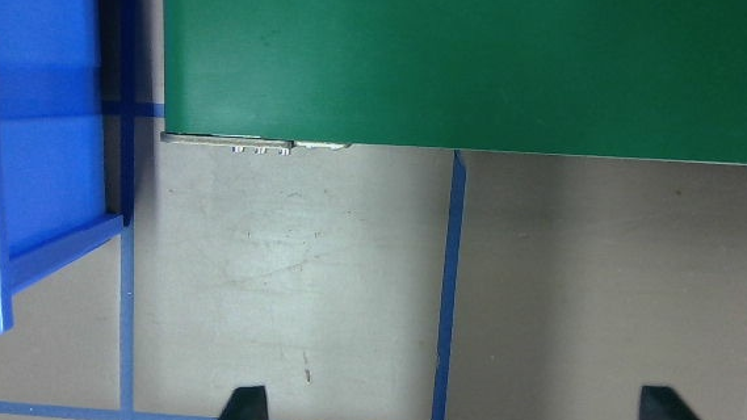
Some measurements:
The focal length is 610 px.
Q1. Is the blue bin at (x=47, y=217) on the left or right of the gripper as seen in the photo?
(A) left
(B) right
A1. (A) left

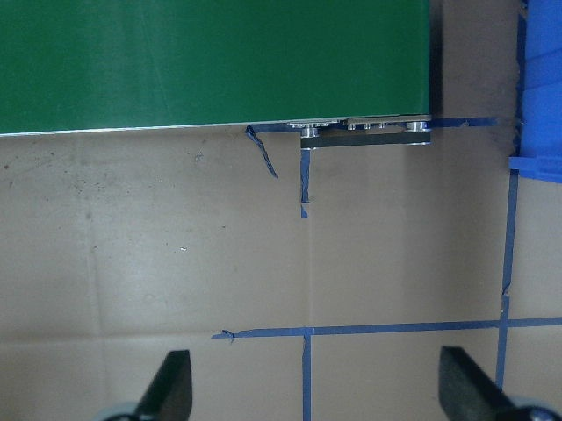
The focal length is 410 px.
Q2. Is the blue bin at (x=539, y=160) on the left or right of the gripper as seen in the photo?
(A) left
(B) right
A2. (B) right

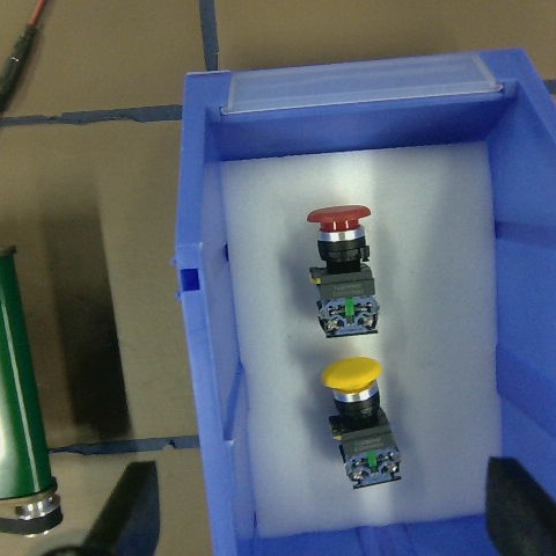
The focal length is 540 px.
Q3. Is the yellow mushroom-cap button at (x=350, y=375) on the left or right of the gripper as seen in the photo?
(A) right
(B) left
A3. (A) right

